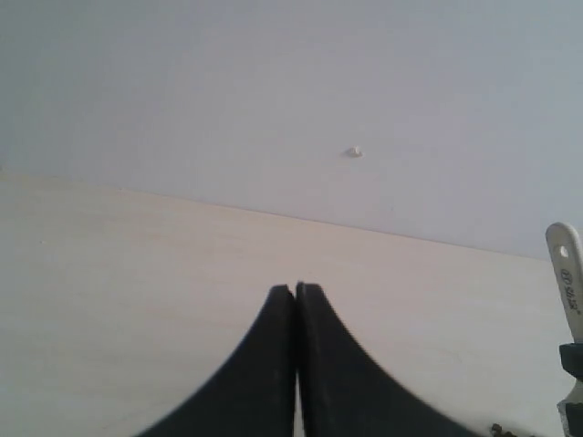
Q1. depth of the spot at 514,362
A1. 51.4 cm.

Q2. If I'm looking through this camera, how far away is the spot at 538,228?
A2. 78.2 cm.

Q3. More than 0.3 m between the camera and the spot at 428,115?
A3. Yep.

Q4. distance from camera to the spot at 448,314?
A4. 58.1 cm.

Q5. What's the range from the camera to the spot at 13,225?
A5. 57.1 cm.

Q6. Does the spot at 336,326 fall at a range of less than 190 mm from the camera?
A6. Yep.

